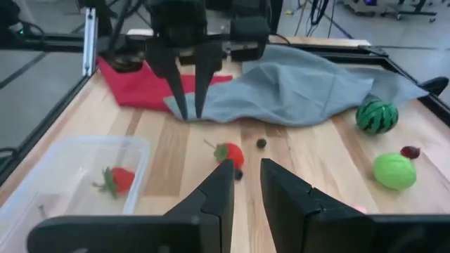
> If your gaze crosses the photo side to side and lands on the red fruit @ (228, 151) earlier than the bright green ball @ (394, 169), which edge is it heading toward, right or left?
Right.
> If this photo were mirrored by mistake, on which side of the dark green striped melon ball @ (377, 112) would the red fruit @ (228, 151) appear, right or left?
Right.
> Suppose someone nudged the bright green ball @ (394, 169) farther from the gripper. In the camera's view, would it shift right or left?
Right.
> In a coordinate system for this image where y increases upward, would the dark green striped melon ball @ (377, 112) get a higher y value than the red fruit @ (228, 151)?
Yes.
